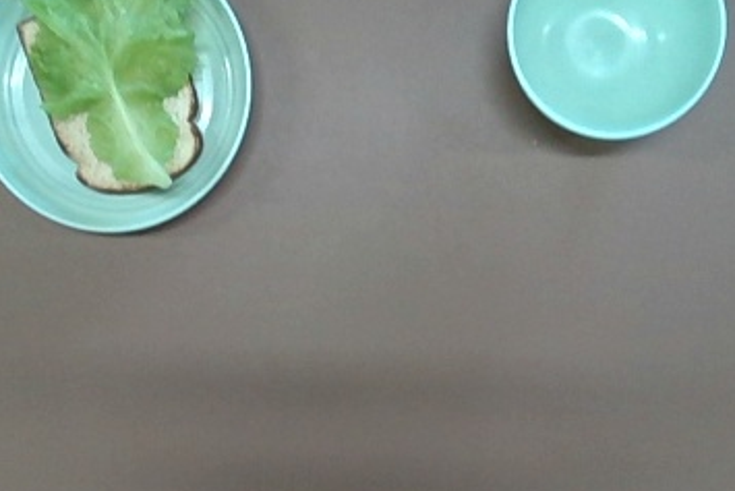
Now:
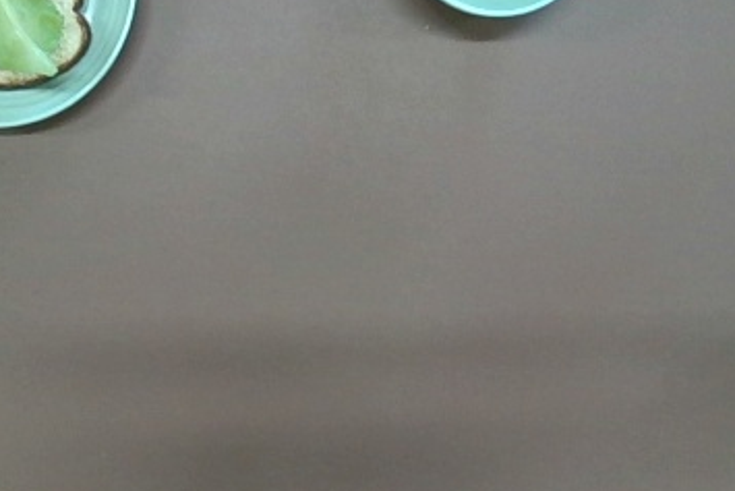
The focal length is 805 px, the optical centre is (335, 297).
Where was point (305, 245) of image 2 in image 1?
[404, 355]
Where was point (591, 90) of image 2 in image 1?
[703, 208]
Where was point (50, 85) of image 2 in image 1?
[161, 192]
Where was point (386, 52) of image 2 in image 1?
[493, 167]
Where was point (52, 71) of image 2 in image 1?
[166, 181]
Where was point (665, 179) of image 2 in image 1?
out of view
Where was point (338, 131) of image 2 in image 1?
[442, 243]
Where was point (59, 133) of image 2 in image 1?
[167, 237]
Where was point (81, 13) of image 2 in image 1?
[195, 123]
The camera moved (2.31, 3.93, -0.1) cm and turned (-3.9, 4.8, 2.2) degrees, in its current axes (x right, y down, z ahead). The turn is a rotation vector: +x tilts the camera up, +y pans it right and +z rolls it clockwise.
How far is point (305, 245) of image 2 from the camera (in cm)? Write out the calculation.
In image 1: (404, 355)
Lens distortion: small
Without the rotation = (404, 355) rotated by (3.9, -4.8, -2.2) degrees = (337, 299)
Disparity in y = 299 - 245 = 54 px
Pixels from centre = 299 - 297 = 2 px
Depth = (focal length * move down - pixels from centre * move ahead) / disparity = (805 * 3.93 - 2 * (-0.1)) / 54 = (3163.65 - (-0.2)) / 54 = 3163.85 / 54 = 58.6 cm
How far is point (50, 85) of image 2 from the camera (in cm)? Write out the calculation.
In image 1: (161, 192)
Lens distortion: small
Without the rotation = (161, 192) rotated by (3.9, -4.8, -2.2) degrees = (81, 141)
Disparity in y = 141 - 85 = 56 px
Pixels from centre = 141 - 297 = -156 px
Depth = (focal length * move down - pixels from centre * move ahead) / disparity = (805 * 3.93 - (-156) * (-0.1)) / 56 = (3163.65 - 15.6) / 56 = 3148.05 / 56 = 56.2 cm
